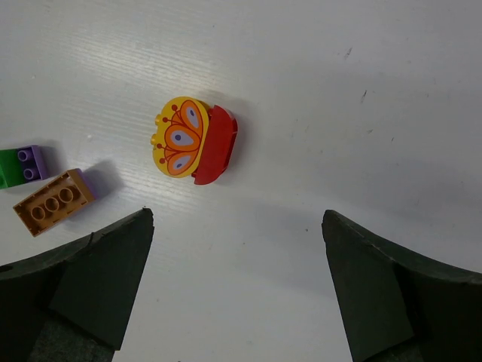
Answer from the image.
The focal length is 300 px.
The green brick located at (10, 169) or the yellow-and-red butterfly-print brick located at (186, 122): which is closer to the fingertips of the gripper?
the yellow-and-red butterfly-print brick
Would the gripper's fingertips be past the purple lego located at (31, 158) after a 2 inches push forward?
nope
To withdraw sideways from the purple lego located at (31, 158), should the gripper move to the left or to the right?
right
